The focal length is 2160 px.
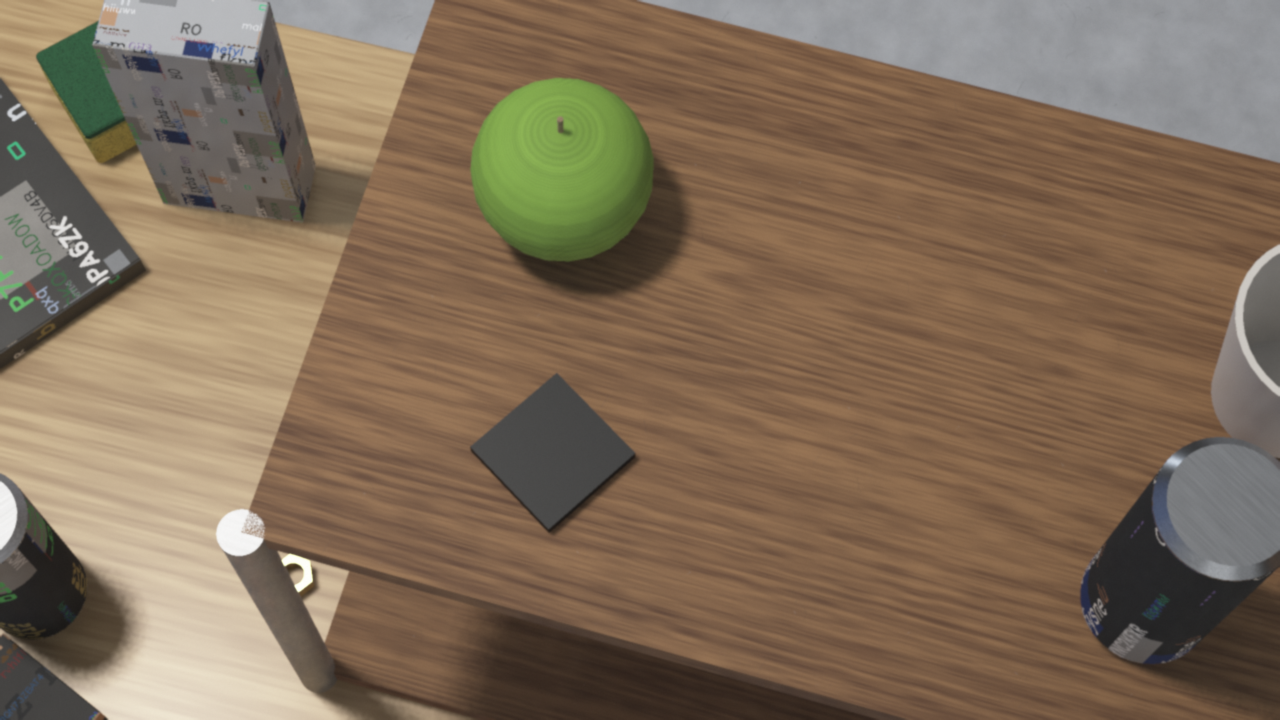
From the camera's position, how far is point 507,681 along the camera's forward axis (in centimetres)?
111.3

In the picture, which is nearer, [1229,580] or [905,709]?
[1229,580]

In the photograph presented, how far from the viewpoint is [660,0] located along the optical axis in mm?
2126

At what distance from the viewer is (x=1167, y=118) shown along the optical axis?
208.6 centimetres

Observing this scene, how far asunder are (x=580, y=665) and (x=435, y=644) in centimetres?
7.6

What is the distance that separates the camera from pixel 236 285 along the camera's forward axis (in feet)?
3.958

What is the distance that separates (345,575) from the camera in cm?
114.7

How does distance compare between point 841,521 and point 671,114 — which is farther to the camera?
point 671,114

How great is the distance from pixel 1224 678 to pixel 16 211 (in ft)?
2.311

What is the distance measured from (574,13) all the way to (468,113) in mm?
69

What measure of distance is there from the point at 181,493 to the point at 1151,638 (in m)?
0.554

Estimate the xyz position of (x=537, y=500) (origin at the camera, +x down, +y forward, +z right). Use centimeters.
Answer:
(5.8, 88.8, -4.2)

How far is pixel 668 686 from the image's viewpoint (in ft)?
3.652

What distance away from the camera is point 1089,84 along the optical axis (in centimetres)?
209.9

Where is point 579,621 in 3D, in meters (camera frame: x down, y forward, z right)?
(0.106, 0.875, -0.025)

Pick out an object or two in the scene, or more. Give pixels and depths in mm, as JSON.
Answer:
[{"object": "box", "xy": [209, 103], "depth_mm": 1096}]

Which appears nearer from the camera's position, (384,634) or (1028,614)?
(1028,614)

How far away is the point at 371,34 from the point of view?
2.108 metres
